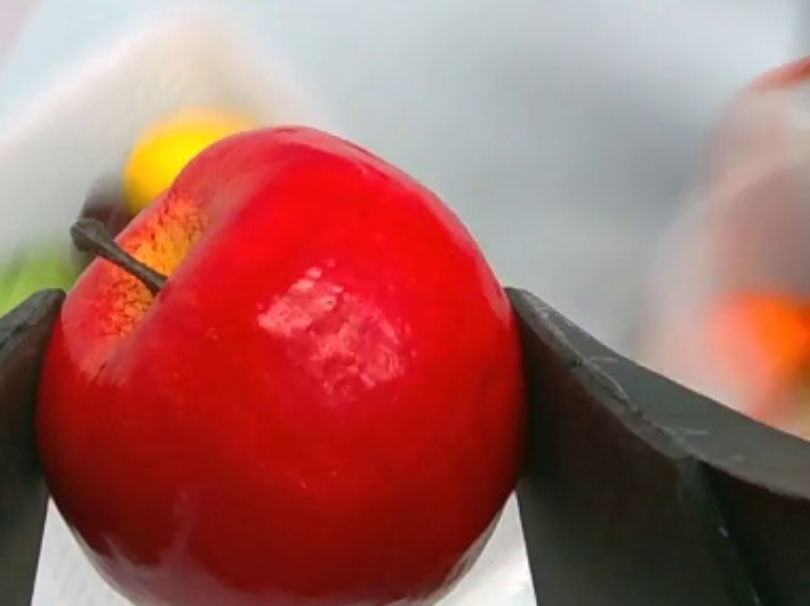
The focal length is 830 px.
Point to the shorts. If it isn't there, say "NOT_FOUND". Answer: NOT_FOUND
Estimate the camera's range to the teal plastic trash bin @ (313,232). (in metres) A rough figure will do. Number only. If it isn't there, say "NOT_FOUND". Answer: NOT_FOUND
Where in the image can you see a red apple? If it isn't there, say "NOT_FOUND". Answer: (291,431)
